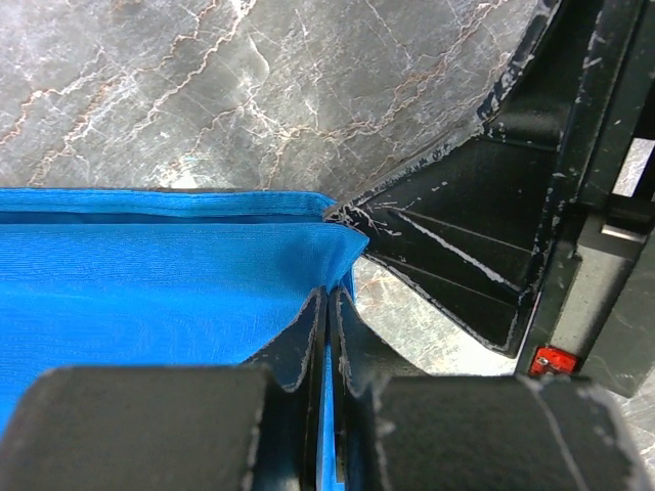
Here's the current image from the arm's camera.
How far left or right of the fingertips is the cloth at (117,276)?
Left 8.2 cm.
